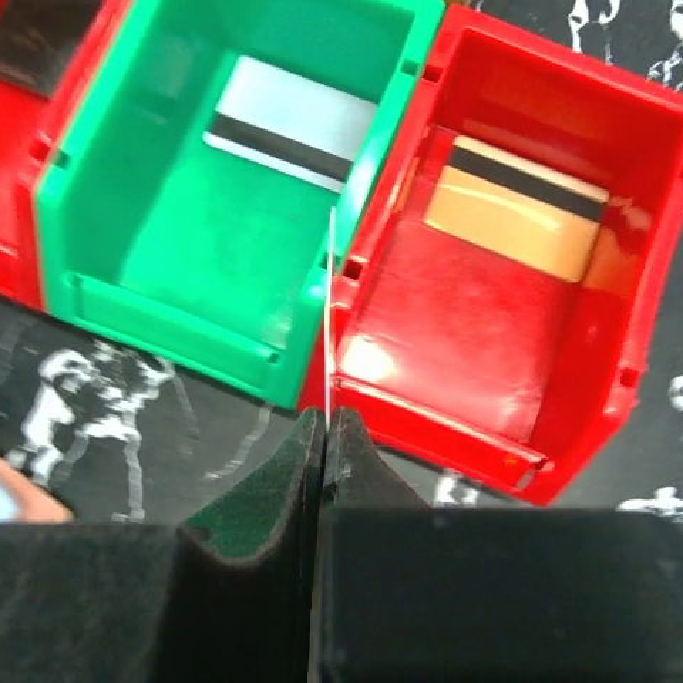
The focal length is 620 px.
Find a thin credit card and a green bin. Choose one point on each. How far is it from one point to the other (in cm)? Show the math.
Thin credit card: at (289, 121), depth ≈ 32.6 cm
Green bin: at (184, 226), depth ≈ 31.7 cm
Difference in the image plane ≈ 7.8 cm
Depth difference = 32.6 - 31.7 = 0.9 cm
Distance = sqrt(difference in the image plane^2 + depth difference^2) = sqrt(7.8^2 + 0.9^2) = 7.9 cm
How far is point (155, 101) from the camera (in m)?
0.280
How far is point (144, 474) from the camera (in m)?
0.299
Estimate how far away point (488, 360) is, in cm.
31.2
